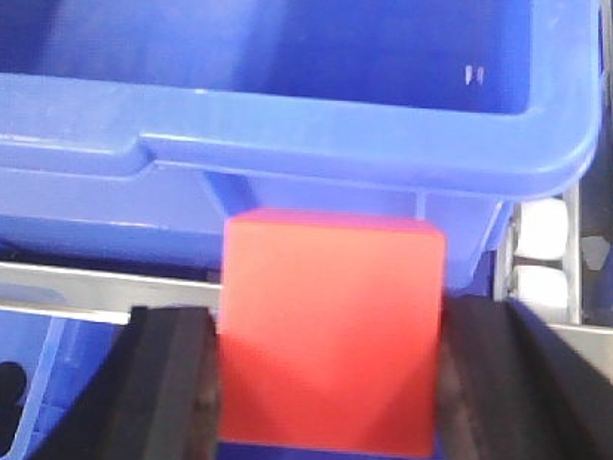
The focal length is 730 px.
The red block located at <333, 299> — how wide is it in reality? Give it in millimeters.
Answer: 33 millimeters
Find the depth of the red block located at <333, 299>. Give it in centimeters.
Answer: 10.7 centimeters
